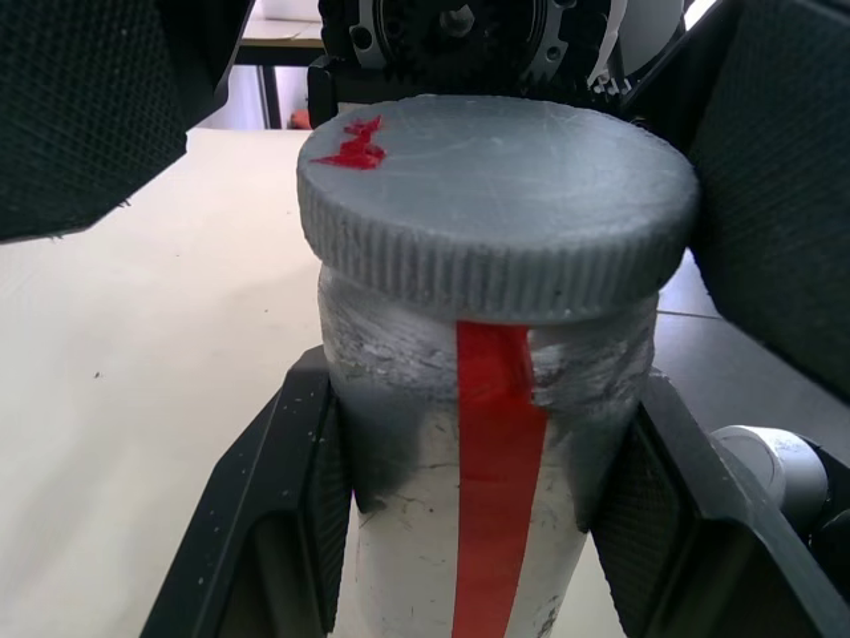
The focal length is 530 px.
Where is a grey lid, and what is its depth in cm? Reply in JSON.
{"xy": [538, 182], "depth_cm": 6.0}
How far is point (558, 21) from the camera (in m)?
0.098
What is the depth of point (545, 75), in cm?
10.3
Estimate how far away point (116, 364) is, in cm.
28.5
